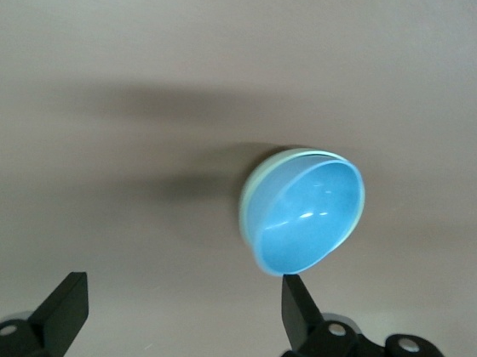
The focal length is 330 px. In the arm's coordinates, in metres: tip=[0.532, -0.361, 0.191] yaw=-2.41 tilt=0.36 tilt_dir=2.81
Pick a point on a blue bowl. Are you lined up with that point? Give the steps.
Blue bowl: pixel (301, 200)
Where the gripper would land: (162, 143)
Gap right in the picture ≈ 0.147 m
Gap up in the picture ≈ -0.066 m
Picture right, in the arm's axes = (cos(yaw), sin(yaw)) = (cos(-2.41), sin(-2.41)) = (-0.744, -0.668)
Picture up, in the arm's axes = (-sin(yaw), cos(yaw)) = (0.668, -0.744)
Move = gap right × picture right + gap up × picture up = 0.147 × (-0.744, -0.668) + (-0.066) × (0.668, -0.744) = (-0.153, -0.049) m
Target = tip + move = (0.532, -0.361) + (-0.153, -0.049) = (0.379, -0.410) m
Length of the move = √((-0.153)² + (-0.049)²) = 0.161 m
Lined up (within 0.02 m)? 0.161 ≥ 0.02, so no
